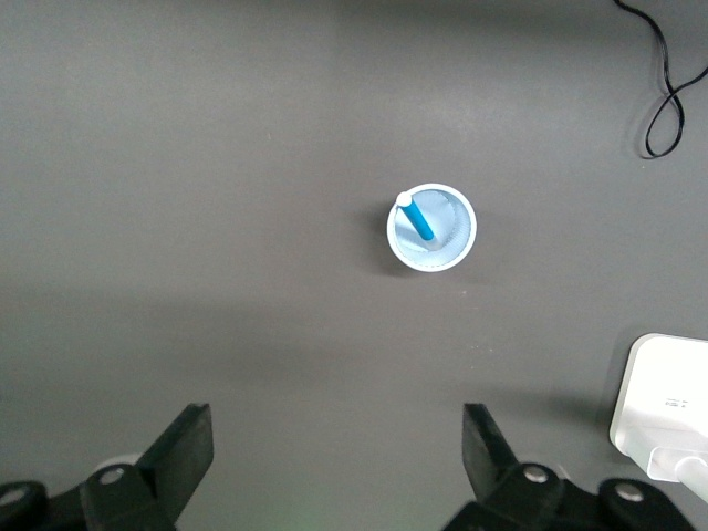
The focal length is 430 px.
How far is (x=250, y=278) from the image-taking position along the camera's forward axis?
553mm

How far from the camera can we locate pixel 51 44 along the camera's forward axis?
1.681ft

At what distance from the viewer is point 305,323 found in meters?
0.561

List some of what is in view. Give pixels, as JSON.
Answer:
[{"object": "translucent pale blue plastic cup", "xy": [431, 227]}]

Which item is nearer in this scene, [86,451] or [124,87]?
[124,87]

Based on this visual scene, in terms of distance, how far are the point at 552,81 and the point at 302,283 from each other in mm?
386

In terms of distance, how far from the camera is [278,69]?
1.663ft

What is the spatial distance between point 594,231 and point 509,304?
0.446 feet

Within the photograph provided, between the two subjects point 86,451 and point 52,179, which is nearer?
point 52,179

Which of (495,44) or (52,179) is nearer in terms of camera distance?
(495,44)

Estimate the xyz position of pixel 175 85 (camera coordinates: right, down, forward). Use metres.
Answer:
(-0.220, -0.220, 0.515)

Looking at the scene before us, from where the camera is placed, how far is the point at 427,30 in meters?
0.492

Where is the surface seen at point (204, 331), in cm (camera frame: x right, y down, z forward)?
(-20.4, 8.6, 56.9)

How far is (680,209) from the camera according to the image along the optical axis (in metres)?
0.515

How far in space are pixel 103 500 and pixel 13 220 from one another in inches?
24.01

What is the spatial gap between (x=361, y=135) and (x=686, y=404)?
0.537 metres

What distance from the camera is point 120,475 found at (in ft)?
0.354

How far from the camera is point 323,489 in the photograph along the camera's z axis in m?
0.603
